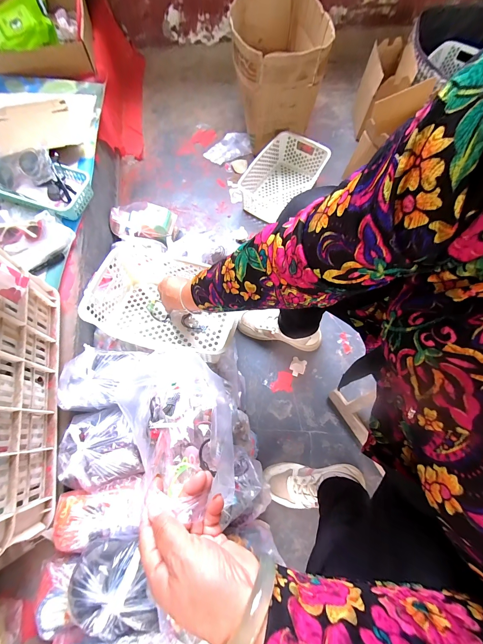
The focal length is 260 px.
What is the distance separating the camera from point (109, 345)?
0.563 m

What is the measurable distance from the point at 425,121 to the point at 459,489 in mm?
240

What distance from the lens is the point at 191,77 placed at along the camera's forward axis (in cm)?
129.1

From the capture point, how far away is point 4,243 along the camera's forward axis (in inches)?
24.18

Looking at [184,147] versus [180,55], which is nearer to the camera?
[184,147]

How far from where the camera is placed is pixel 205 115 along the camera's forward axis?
113.8 centimetres

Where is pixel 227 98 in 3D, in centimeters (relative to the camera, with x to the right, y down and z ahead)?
(-6.5, -92.6, 117.3)

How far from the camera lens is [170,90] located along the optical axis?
1219 mm

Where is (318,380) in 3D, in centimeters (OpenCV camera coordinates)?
(21.2, 17.0, 72.0)

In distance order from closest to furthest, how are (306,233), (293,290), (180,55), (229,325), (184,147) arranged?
(306,233), (293,290), (229,325), (184,147), (180,55)

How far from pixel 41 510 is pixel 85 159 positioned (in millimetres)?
866

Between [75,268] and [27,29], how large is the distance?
882mm

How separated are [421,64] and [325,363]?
3.372ft

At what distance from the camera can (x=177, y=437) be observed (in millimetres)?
347

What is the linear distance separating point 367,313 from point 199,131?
1106 mm

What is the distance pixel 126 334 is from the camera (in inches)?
21.75

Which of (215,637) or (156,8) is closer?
(215,637)

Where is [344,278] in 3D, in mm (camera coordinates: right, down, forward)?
(90, -36, 238)

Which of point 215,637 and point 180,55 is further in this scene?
point 180,55

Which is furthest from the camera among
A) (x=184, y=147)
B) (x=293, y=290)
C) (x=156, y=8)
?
(x=156, y=8)

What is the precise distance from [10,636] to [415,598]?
1.866ft

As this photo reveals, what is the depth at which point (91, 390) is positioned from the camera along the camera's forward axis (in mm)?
446

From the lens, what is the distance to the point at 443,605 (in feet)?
0.642
